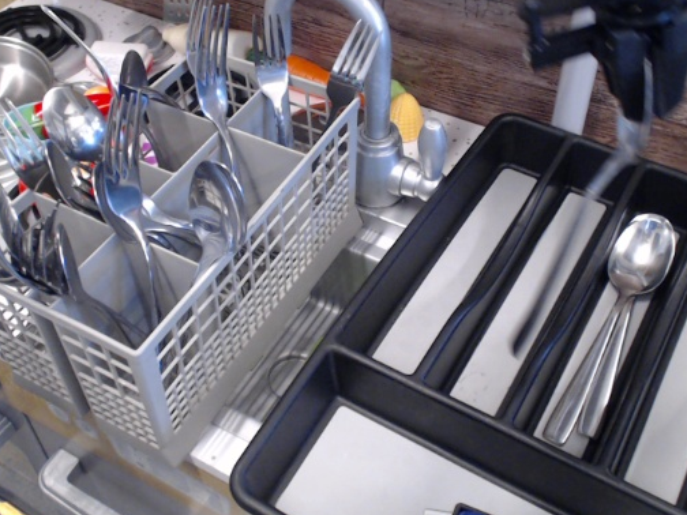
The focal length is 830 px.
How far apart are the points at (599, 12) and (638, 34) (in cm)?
1.9
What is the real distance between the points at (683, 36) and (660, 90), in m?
0.034
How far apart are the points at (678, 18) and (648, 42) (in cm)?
3.3
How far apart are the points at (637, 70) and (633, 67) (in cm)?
0.3
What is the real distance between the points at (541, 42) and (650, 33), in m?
0.048
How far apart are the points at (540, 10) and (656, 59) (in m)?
0.066
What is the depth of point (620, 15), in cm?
34.8
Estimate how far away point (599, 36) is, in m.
0.354
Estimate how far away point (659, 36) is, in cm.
35.8
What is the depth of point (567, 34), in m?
0.358
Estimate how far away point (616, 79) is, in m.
0.360
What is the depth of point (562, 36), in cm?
35.8
